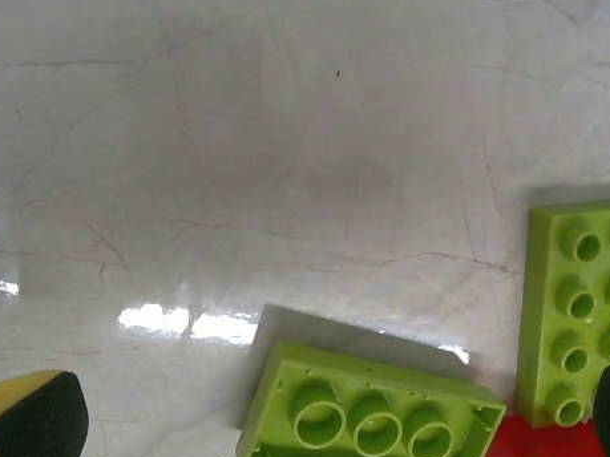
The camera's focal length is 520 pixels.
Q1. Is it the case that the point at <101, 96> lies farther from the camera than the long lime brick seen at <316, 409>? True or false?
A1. false

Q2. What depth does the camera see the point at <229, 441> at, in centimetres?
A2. about 13.9 cm

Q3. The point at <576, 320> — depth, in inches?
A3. about 5.5 in

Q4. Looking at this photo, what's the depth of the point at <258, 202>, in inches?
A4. about 4.8 in

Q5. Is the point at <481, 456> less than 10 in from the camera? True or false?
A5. true

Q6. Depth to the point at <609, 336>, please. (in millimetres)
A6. about 141 mm

